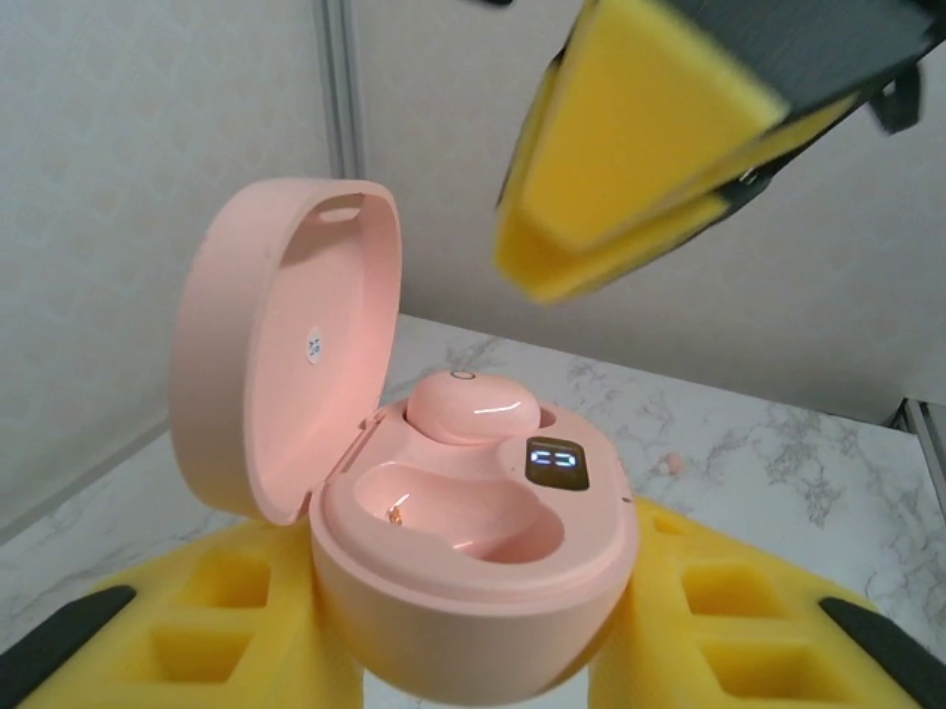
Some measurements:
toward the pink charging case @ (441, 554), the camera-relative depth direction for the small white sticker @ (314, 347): closer
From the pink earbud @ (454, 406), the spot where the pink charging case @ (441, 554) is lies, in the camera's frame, 0.1cm to the left, 1.5cm down and 2.3cm back.
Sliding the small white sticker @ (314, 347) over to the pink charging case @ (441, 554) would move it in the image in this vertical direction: down.
